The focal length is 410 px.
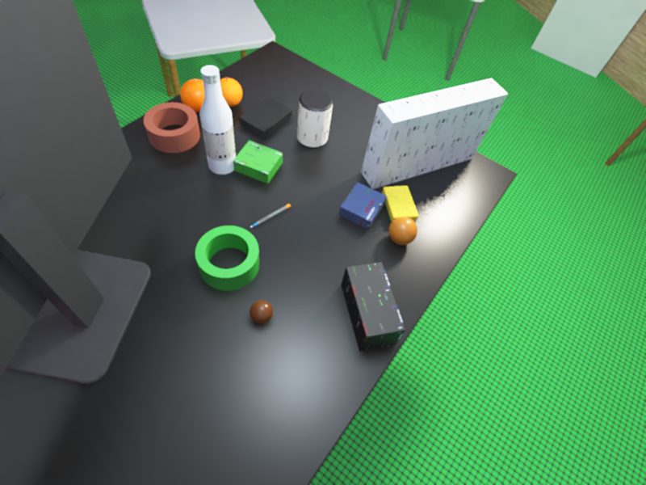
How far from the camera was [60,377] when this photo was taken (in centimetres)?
62.8

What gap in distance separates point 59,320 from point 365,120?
789 millimetres

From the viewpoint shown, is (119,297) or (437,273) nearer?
(119,297)

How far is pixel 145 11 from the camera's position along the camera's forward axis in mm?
1614

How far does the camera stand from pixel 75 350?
2.138 ft

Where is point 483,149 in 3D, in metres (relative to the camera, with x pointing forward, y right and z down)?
(2.059, 0.798, -0.460)

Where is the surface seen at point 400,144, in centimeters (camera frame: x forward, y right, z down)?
(83.3, 15.5, -19.8)

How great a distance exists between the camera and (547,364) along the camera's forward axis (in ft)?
4.767

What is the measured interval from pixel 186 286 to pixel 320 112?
1.499ft

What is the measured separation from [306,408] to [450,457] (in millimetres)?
828

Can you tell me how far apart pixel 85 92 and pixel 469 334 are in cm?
135.9

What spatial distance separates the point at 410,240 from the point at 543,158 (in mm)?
1620

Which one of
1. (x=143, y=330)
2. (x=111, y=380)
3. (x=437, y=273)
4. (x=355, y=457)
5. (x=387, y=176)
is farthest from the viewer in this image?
(x=355, y=457)

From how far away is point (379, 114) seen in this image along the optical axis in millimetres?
800

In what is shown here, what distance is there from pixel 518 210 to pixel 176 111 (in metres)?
1.520

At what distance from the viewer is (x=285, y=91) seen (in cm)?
108.4

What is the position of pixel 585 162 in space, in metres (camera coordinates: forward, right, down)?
(2.084, 1.320, -0.401)

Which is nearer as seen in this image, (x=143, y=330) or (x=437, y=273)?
(x=143, y=330)

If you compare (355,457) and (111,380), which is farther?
(355,457)

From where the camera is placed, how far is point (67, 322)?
0.675 meters

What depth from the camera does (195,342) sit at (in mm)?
689

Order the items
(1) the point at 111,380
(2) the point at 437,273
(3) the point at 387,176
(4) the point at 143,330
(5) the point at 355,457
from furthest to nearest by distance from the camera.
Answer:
(5) the point at 355,457 → (3) the point at 387,176 → (2) the point at 437,273 → (4) the point at 143,330 → (1) the point at 111,380

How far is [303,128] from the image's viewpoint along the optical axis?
0.938 metres
